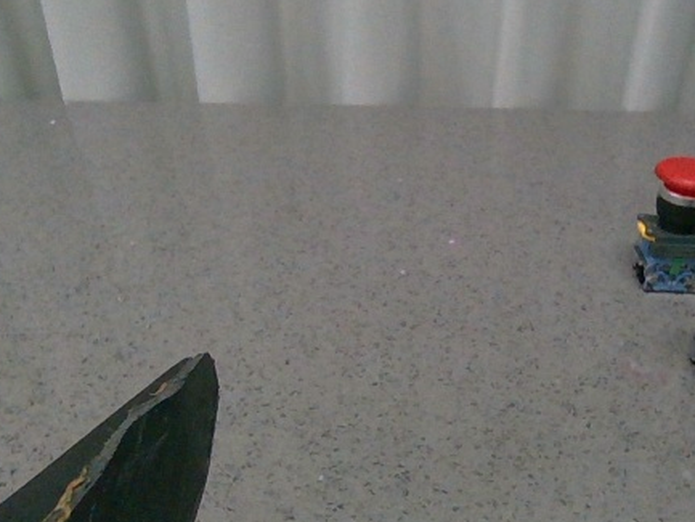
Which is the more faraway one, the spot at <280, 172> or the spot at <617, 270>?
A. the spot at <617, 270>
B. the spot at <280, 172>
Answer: B.
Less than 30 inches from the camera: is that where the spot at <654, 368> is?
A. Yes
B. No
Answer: A.
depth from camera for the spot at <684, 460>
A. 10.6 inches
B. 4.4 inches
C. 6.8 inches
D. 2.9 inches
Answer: A.
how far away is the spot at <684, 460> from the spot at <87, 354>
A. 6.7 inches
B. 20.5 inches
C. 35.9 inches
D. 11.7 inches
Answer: D.
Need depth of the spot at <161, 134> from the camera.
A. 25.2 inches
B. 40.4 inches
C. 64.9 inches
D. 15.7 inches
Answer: A.
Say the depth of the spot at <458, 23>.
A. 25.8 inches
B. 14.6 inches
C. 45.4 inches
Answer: A.
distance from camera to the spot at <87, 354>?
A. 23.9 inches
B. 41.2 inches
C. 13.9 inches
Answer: C.
